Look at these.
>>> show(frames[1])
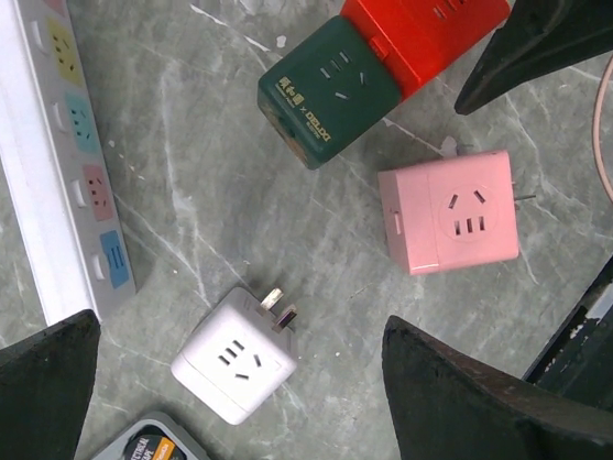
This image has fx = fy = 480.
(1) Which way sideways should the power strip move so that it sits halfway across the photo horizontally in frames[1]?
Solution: Right.
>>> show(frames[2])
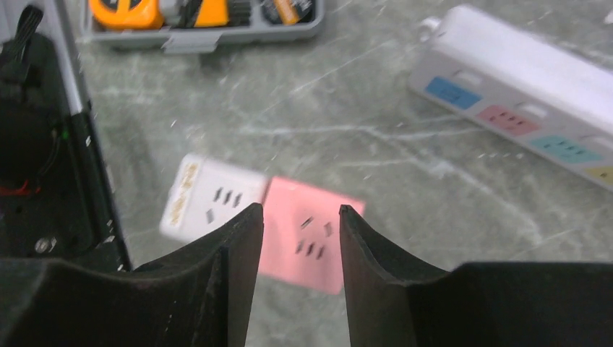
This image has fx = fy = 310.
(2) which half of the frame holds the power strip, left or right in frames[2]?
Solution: Right.
